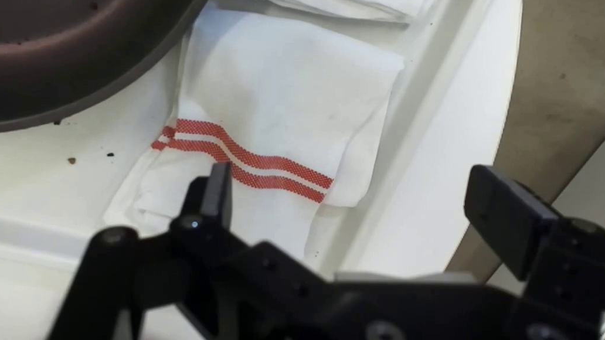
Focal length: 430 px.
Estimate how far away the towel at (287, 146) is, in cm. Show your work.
True size ≈ 15.5 cm
Opposite edges: (173, 113), (372, 171)
Size in pixels = √((372 - 173)² + (171 - 113)²) = 207 px
Distance = focal length · true size / size in pixels = 430 · 15.5 / 207 = 32.2 cm
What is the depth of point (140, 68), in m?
0.24
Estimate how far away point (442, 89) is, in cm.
30.8
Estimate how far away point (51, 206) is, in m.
0.32
